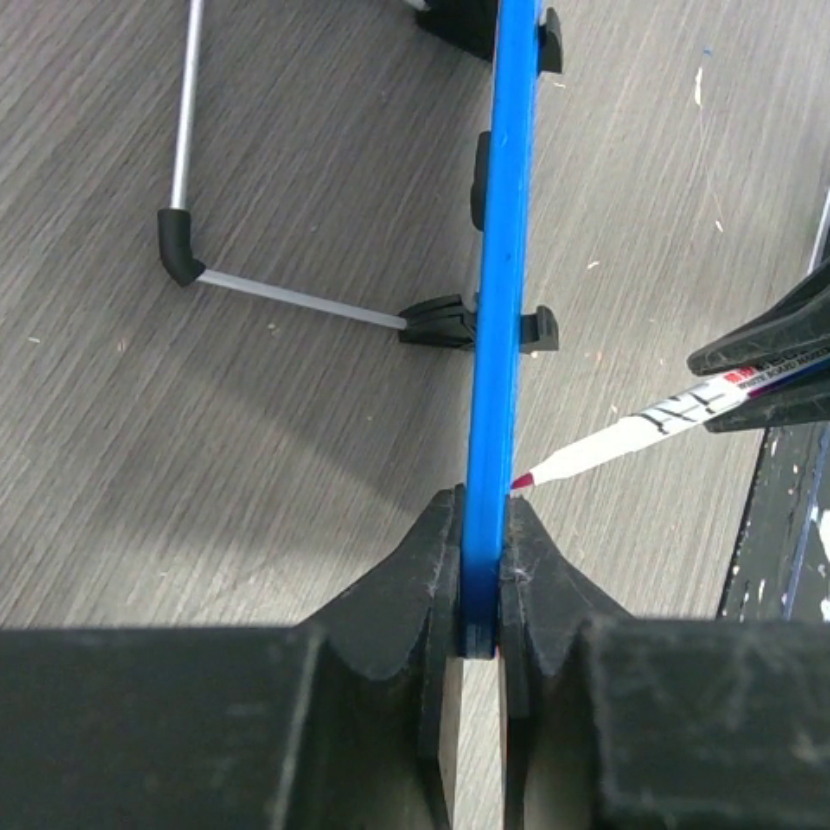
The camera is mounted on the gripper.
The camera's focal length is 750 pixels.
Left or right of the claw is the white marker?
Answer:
right
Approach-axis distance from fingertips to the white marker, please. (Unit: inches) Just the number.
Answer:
2
